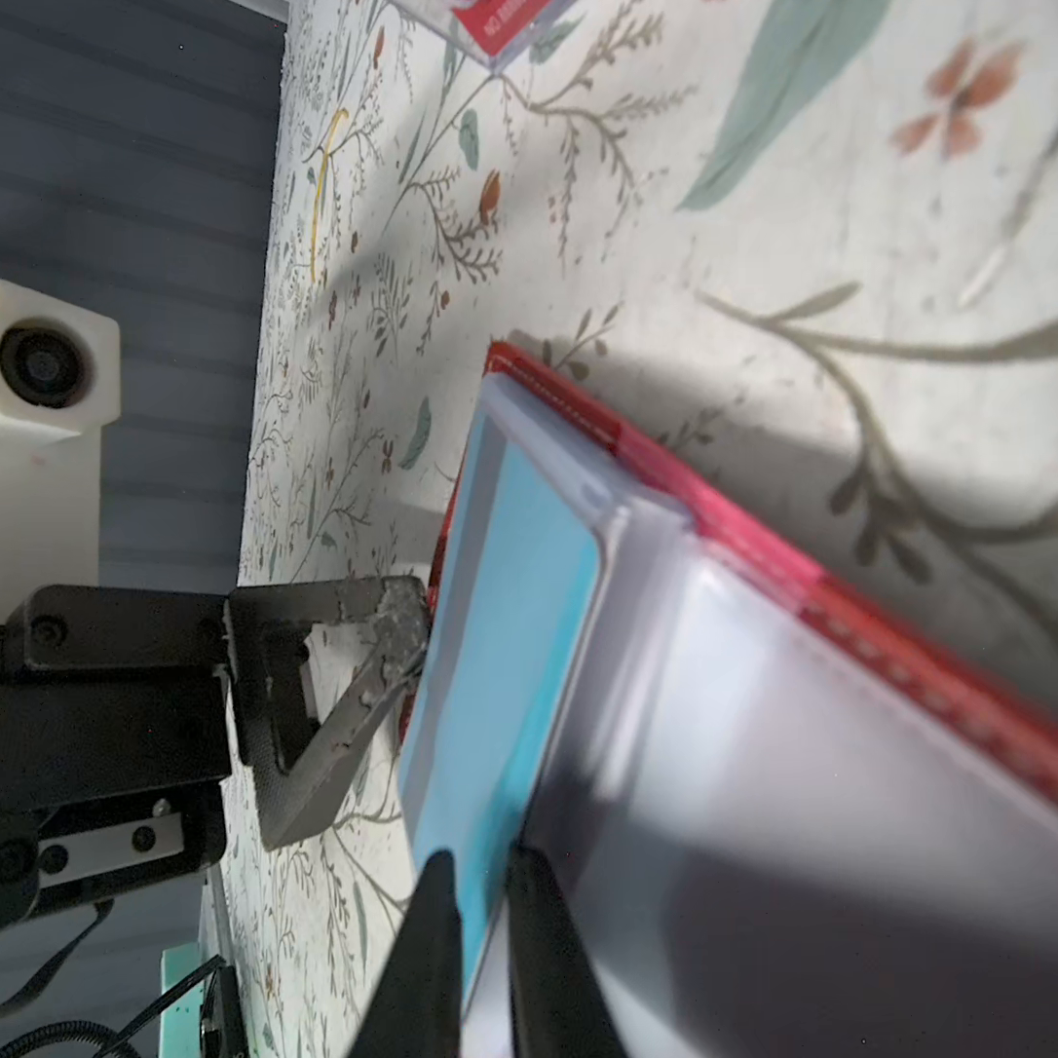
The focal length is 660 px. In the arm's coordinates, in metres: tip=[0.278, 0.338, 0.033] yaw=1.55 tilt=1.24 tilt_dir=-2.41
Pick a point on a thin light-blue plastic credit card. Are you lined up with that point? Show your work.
Thin light-blue plastic credit card: pixel (507, 631)
Going straight down, the gripper lands at: (500, 885)
Offset right in the image ≈ 0.003 m
Offset up in the image ≈ 0.034 m
Image right, in the arm's axes = (cos(yaw), sin(yaw)) = (cos(1.55), sin(1.55)) = (0.021, 1.000)
Image up, in the arm's axes = (-sin(yaw), cos(yaw)) = (-1.000, 0.021)
Move = offset right × image right + offset up × image up = 0.003 × (0.021, 1.000) + 0.034 × (-1.000, 0.021) = (-0.034, 0.004) m
New position = tip + move = (0.278, 0.338) + (-0.034, 0.004) = (0.244, 0.342) m
Length of the move = √((-0.034)² + 0.004²) = 0.034 m
Lined up (within 0.02 m)? 0.034 ≥ 0.02, so no
